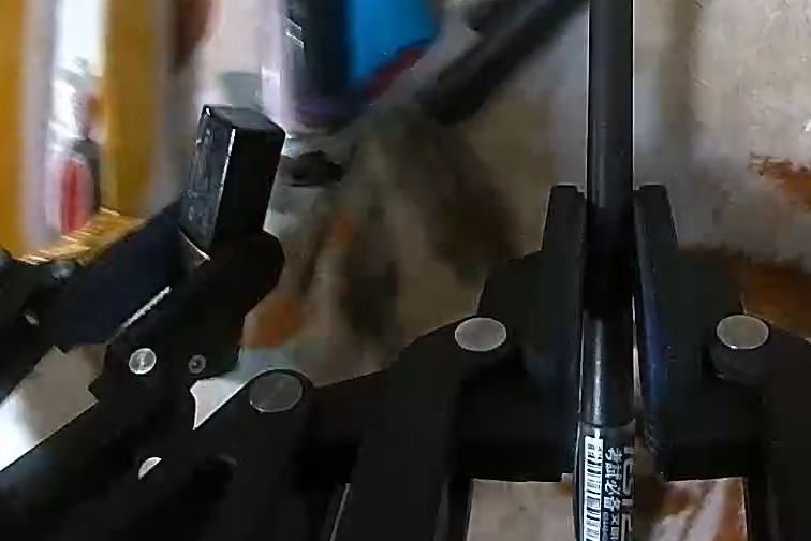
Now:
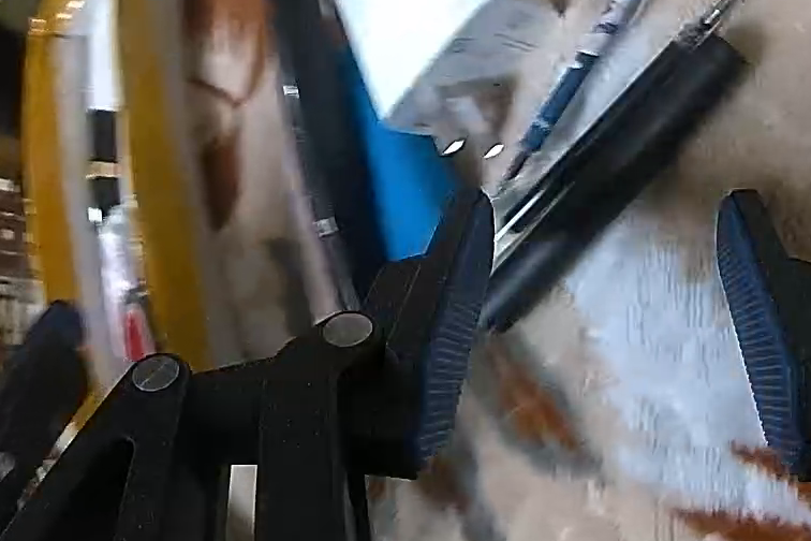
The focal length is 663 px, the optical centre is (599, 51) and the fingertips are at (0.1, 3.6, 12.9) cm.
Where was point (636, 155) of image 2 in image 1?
out of view
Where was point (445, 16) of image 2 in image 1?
out of view
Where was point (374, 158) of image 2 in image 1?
out of view
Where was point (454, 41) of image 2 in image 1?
out of view
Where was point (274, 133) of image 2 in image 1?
out of view
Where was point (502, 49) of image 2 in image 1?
out of view
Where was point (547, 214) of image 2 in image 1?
[507, 14]
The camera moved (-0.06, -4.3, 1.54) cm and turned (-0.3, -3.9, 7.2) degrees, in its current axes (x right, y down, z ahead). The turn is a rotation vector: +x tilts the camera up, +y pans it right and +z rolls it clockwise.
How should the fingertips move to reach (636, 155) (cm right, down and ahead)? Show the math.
Match in image 1: out of view, so can't triangulate
Depth by eye: about 13.2 cm
Right of the camera = (x - centre x) * depth / focal length = (636 - 599) * 13.2 / 663 = 0.7 cm
Down from the camera = (y - centre y) * depth / focal length = (155 - 51) * 13.2 / 663 = 2.1 cm
From the fingertips = (right, down, depth) - fingertips = (0.7, 2.1, 13.2) - (0.1, 3.6, 12.9) = (0.6, -1.5, 0.3) cm
Is that point where the fingertips would close? maybe
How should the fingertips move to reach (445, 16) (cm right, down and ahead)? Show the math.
Match in image 1: out of view, so can't triangulate
Depth by eye: about 14.1 cm
Right of the camera = (x - centre x) * depth / focal length = (445 - 599) * 14.1 / 663 = -3.3 cm
Down from the camera = (y - centre y) * depth / focal length = (16 - 51) * 14.1 / 663 = -0.7 cm
From the fingertips = (right, down, depth) - fingertips = (-3.3, -0.7, 14.1) - (0.1, 3.6, 12.9) = (-3.4, -4.3, 1.2) cm
Is that point where the fingertips would close? no
